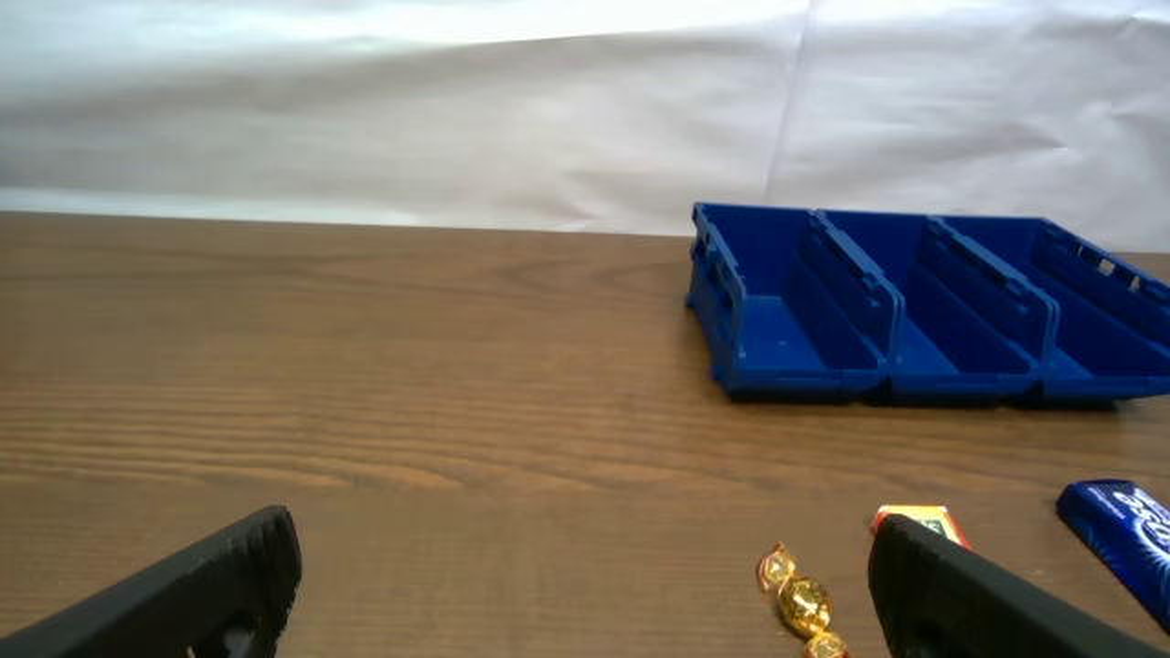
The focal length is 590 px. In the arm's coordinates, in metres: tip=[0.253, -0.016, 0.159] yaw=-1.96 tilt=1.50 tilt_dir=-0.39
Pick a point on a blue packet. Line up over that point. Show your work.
Blue packet: at (1110, 512)
Going straight down, the gripper lands: below the picture
Error right in the picture ≈ 0.266 m
Error up in the picture ≈ 0.157 m
Picture right, in the arm's axes = (cos(yaw), sin(yaw)) = (cos(-1.96), sin(-1.96)) = (-0.379, -0.925)
Picture up, in the arm's axes = (-sin(yaw), cos(yaw)) = (0.925, -0.379)
Move = error right × picture right + error up × picture up = 0.266 × (-0.379, -0.925) + 0.157 × (0.925, -0.379) = (0.044, -0.306) m
Target = tip + move = (0.253, -0.016) + (0.044, -0.306) = (0.297, -0.322) m
Length of the move = √(0.044² + (-0.306)²) = 0.309 m
Lined up to begin with (within 0.02 m)? 0.309 ≥ 0.02, so no
